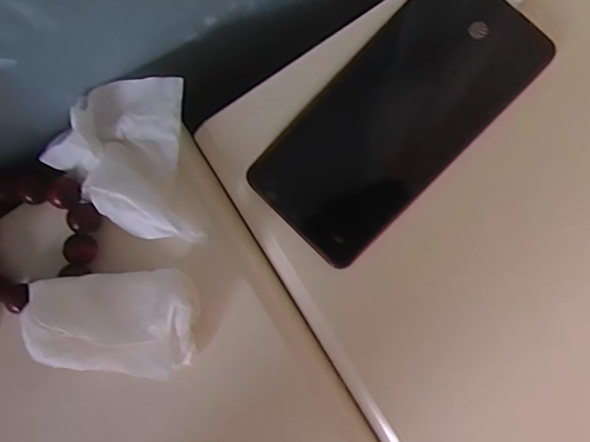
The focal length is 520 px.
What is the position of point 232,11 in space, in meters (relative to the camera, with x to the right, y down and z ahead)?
(-0.036, -0.120, 0.297)

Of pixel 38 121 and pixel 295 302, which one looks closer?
pixel 38 121

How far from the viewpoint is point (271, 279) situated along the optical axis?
309mm

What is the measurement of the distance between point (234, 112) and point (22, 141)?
118 millimetres

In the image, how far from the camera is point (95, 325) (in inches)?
11.35

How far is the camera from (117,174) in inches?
11.57

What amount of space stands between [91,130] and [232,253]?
10.7cm

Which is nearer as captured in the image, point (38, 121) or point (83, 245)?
point (38, 121)

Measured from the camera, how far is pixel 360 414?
305 millimetres

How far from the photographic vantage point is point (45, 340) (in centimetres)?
27.4

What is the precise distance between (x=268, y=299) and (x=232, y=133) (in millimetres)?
100

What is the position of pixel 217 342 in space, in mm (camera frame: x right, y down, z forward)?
(-47, 74, 313)

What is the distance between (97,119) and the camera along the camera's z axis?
0.300m

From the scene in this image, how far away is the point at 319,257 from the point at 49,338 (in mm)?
151

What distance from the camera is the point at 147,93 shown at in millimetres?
290

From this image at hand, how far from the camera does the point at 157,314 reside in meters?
0.281

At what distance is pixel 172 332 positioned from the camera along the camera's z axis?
0.282m

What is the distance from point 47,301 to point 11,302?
52mm

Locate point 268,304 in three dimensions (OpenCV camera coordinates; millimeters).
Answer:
(-16, 49, 303)
